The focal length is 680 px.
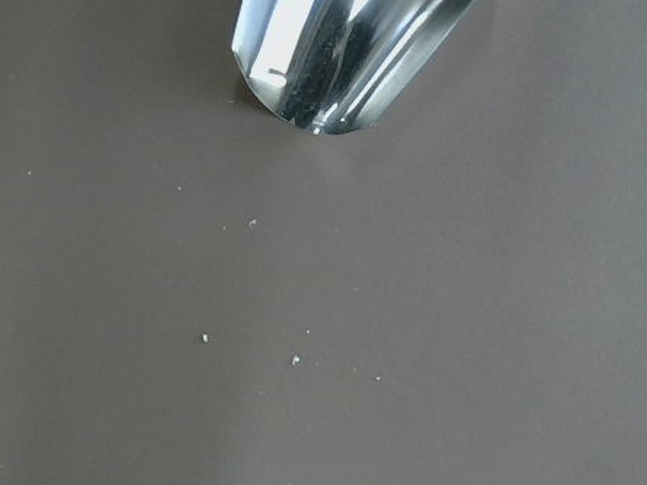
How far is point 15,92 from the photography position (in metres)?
0.297

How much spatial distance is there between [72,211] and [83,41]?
2.98 inches

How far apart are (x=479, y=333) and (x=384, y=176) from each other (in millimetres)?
80

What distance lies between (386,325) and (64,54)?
186 millimetres

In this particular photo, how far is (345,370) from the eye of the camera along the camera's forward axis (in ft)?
0.972

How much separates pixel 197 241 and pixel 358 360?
87 millimetres

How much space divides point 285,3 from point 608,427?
0.745ft

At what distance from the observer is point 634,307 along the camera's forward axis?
0.296 meters

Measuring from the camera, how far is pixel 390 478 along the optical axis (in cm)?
29.6

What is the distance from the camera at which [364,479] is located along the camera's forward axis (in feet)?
0.972

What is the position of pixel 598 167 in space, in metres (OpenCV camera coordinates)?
(0.120, -0.033, 0.296)

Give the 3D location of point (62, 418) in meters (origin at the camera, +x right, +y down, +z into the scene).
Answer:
(-0.115, 0.077, 0.296)

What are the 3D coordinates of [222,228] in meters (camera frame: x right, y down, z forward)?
(-0.044, -0.006, 0.297)

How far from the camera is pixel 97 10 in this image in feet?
0.974

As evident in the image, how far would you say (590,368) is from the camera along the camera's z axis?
0.296 m

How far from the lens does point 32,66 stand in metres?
0.297

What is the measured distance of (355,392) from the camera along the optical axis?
11.67 inches

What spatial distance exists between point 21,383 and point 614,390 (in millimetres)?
259
